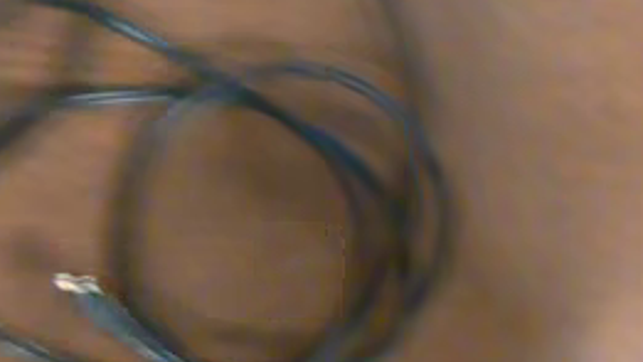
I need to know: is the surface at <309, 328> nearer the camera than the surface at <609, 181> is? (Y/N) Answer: Y.
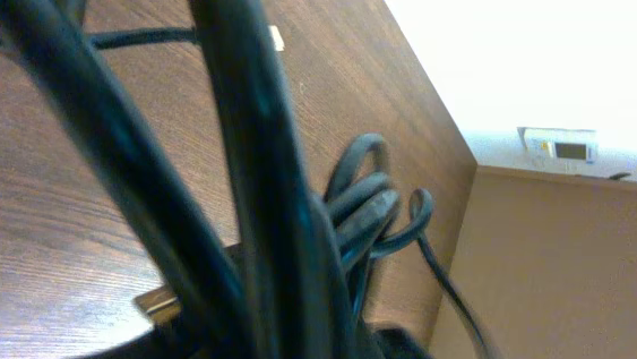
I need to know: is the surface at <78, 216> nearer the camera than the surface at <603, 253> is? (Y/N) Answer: Y.
